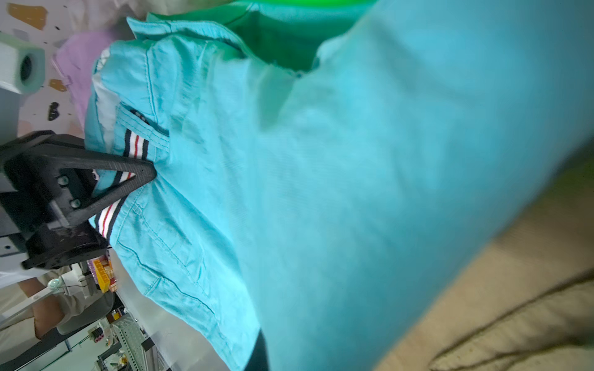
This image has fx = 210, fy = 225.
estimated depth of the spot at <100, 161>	17.4 cm.
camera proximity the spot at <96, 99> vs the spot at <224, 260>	The spot at <224, 260>.
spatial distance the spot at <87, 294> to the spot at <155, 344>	84.0 cm.
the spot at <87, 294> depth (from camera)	112.3 cm.
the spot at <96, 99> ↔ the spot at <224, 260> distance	17.1 cm.
